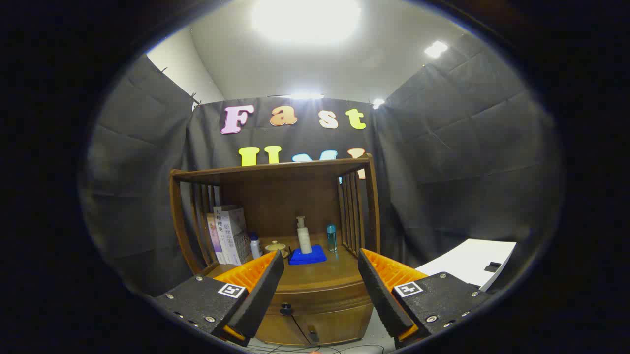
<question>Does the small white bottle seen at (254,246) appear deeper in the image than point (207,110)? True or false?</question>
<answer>False.</answer>
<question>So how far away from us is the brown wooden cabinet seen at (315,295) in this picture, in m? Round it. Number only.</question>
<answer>0.33</answer>
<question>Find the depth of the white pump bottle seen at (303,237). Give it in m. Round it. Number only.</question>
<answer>0.60</answer>
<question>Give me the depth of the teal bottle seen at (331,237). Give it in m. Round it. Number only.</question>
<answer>0.61</answer>
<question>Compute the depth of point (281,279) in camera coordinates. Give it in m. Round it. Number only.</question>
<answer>0.41</answer>
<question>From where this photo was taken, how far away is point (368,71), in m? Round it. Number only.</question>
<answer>1.84</answer>
